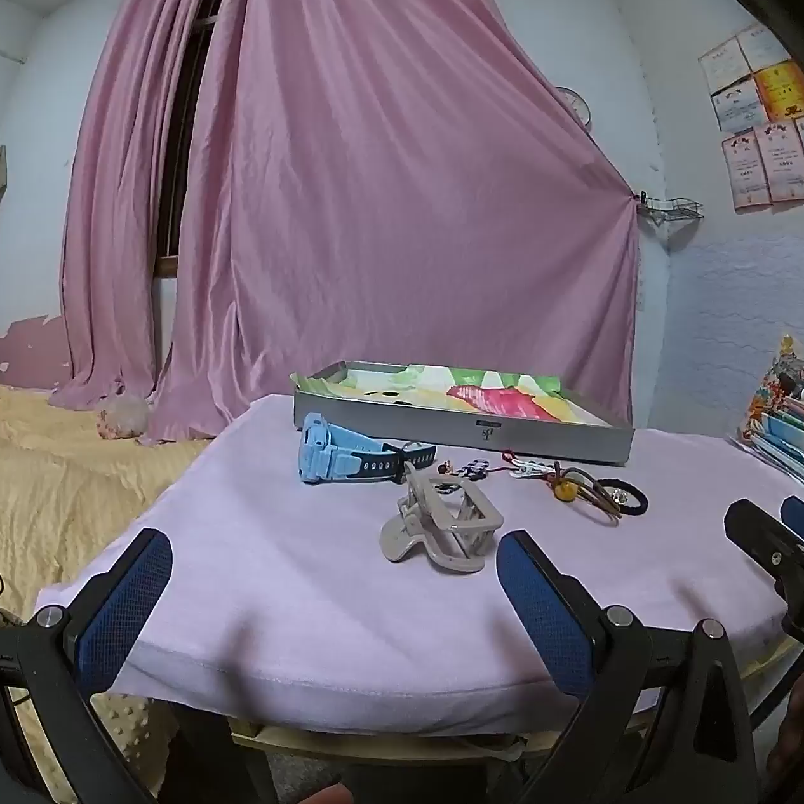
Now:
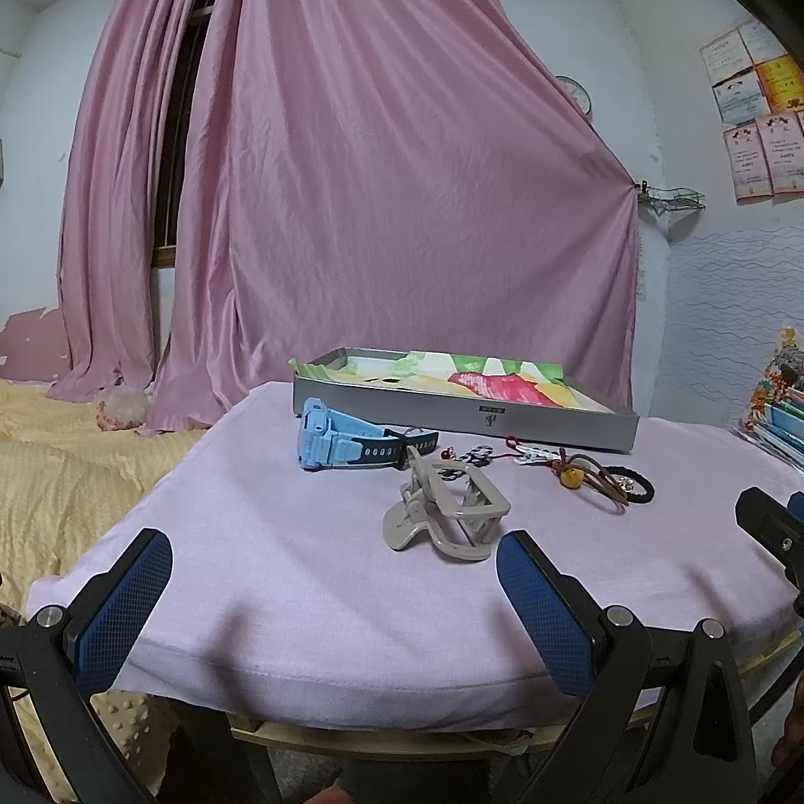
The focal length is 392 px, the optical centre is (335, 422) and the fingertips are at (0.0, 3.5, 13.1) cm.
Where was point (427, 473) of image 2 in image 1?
[423, 487]
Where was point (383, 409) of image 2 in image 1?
[382, 424]
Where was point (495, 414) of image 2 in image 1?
[491, 428]
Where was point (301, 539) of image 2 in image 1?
[302, 548]
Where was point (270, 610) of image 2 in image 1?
[272, 616]
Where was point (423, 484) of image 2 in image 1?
[419, 498]
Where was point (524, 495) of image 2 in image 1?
[519, 506]
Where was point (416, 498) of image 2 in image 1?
[412, 512]
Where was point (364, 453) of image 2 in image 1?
[363, 467]
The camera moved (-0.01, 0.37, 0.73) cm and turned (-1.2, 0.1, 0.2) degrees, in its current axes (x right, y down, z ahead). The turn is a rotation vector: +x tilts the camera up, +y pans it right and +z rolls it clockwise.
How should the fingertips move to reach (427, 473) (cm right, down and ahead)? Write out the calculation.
In image 1: (423, 487)
Lens distortion: small
Corrected for the turn = (423, 487) rotated by (1.2, -0.1, -0.2) degrees = (422, 478)
Shift in x = 422 - 427 = -5 px, too small to triangulate
Estimated depth ~ 20.1 cm
Right of the camera = (x - centre x) * depth / focal length = (427 - 335) * 20.1 / 392 = 4.7 cm
Down from the camera = (y - centre y) * depth / focal length = (473 - 422) * 20.1 / 392 = 2.6 cm
Offset = (right, down, depth) - fingertips = (4.7, 2.6, 20.1) - (0.0, 3.5, 13.1) = (4.7, -0.9, 7.0) cm
Would closing now pinch that exact spot? no
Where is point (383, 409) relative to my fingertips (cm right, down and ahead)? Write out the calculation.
In image 1: (382, 424)
Lens distortion: small
Corrected for the turn = (382, 424) rotated by (1.2, -0.1, -0.2) degrees = (381, 416)
Shift in y = 416 - 409 = 7 px, too small to triangulate
Estimated depth ~ 34.5 cm
Right of the camera = (x - centre x) * depth / focal length = (383 - 335) * 34.5 / 392 = 4.2 cm
Down from the camera = (y - centre y) * depth / focal length = (409 - 422) * 34.5 / 392 = -1.1 cm
Offset = (right, down, depth) - fingertips = (4.2, -1.1, 34.5) - (0.0, 3.5, 13.1) = (4.2, -4.6, 21.4) cm
Would closing now pinch that exact spot? no
